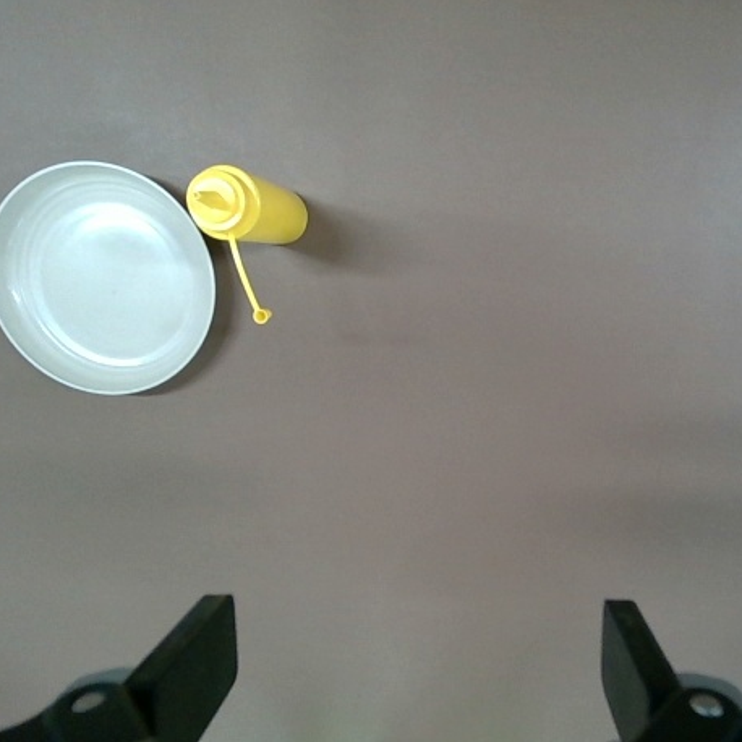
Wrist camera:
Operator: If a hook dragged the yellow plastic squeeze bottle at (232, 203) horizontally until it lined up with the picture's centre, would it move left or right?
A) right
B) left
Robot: A) right
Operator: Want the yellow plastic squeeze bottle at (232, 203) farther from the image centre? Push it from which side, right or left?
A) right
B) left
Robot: A) right
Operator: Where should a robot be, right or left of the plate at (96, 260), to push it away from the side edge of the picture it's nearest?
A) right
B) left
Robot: B) left
